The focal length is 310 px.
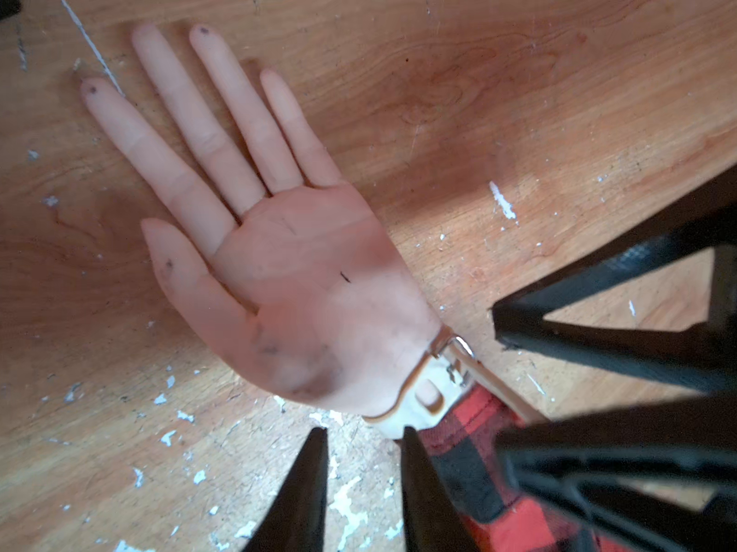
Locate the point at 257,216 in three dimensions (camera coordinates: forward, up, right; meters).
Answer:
(0.136, 0.025, -0.050)

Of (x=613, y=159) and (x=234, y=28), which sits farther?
(x=613, y=159)

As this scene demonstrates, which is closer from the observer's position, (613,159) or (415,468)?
(415,468)

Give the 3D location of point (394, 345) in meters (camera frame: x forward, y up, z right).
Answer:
(0.138, -0.029, 0.011)

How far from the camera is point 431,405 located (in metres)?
0.138

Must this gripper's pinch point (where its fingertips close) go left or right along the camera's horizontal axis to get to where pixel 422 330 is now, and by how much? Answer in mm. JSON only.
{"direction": "right", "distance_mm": 27}

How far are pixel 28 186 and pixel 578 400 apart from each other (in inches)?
12.82

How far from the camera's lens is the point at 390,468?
176 mm

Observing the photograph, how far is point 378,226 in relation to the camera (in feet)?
0.494

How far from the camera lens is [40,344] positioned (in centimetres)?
12.3

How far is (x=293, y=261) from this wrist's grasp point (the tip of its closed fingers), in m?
0.072

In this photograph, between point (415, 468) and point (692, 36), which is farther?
point (692, 36)

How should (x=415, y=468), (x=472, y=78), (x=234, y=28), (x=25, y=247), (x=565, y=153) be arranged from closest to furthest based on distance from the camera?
(x=415, y=468), (x=25, y=247), (x=234, y=28), (x=472, y=78), (x=565, y=153)

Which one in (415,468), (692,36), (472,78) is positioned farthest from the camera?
(692,36)

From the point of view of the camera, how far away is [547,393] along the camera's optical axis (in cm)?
21.5

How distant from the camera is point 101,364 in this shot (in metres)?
0.130

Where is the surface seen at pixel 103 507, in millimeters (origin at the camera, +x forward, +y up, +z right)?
(131, -92, -113)

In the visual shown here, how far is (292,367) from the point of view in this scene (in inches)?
4.83

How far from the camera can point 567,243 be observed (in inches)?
8.69

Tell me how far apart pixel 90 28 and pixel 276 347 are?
15.0 cm

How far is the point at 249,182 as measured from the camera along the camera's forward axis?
0.460 feet

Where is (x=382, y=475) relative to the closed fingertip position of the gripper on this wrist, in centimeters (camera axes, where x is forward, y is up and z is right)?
(7.8, -5.6, 1.0)

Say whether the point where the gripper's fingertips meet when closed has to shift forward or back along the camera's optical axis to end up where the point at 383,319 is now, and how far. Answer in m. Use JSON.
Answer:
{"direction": "forward", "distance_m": 0.041}

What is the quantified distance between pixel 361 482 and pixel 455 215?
0.152 meters

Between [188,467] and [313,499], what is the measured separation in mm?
96

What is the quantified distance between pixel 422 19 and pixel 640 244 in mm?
166

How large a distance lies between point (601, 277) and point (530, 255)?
0.112 m
